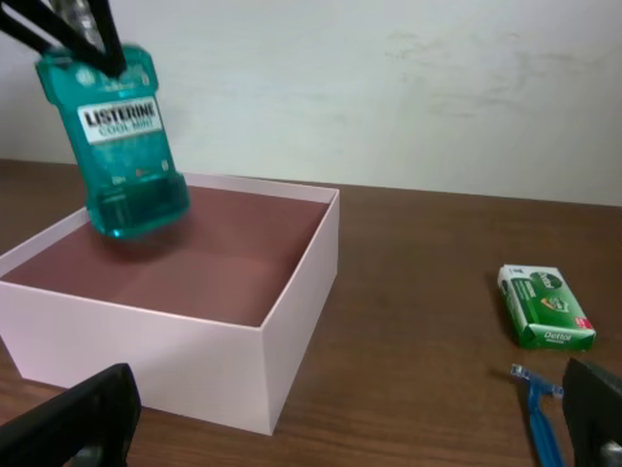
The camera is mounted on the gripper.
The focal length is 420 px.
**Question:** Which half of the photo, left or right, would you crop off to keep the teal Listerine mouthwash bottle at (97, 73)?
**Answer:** right

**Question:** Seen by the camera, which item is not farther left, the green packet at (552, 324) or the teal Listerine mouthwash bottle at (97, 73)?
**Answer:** the green packet

